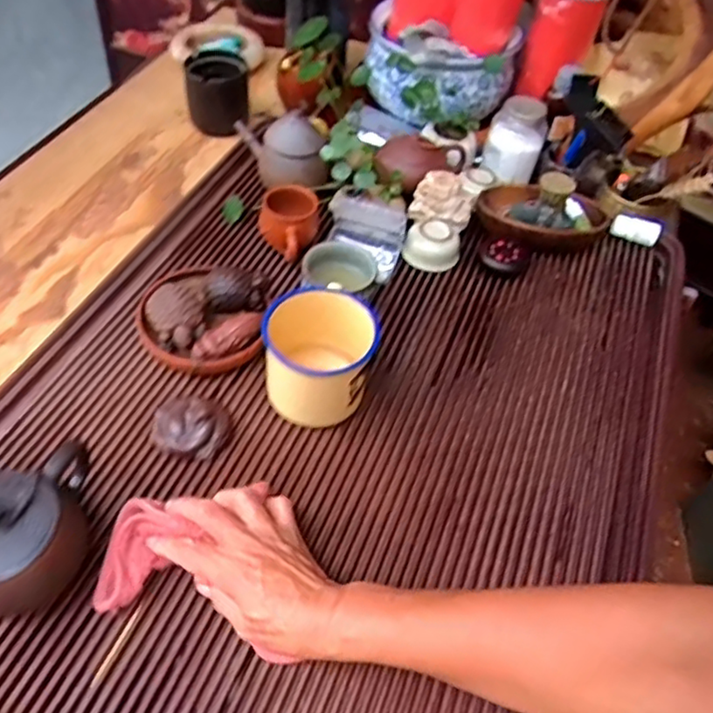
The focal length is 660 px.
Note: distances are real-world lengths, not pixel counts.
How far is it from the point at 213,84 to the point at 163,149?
4.63 inches

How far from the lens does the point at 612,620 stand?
36.2cm

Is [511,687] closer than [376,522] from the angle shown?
Yes

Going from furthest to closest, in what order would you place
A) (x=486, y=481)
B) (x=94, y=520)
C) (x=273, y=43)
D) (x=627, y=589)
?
(x=273, y=43), (x=486, y=481), (x=94, y=520), (x=627, y=589)

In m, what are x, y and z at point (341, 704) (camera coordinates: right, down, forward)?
(-0.011, 0.240, 0.454)

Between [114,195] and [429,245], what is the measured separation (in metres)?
0.420

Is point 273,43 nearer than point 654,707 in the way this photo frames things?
No

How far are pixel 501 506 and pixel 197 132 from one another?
27.12 inches

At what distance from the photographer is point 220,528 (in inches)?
18.18

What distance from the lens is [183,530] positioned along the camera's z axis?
469 millimetres

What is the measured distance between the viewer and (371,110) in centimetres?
96.8

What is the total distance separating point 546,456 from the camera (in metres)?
0.603

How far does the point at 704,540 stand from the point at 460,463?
1.140m

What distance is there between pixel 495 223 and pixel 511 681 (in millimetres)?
509

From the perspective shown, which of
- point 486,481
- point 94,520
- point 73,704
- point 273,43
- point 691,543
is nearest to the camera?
point 73,704

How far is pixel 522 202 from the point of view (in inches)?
30.56

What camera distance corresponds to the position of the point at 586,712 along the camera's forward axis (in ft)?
1.184

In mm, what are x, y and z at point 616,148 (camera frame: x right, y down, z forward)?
(300, -242, 775)

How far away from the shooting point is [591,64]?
0.913 metres

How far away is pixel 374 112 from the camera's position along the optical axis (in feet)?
3.172

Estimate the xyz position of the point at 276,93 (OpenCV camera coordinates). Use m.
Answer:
(-0.125, -0.409, 1.013)

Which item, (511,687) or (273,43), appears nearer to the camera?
(511,687)

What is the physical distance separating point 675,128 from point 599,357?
40.5 cm
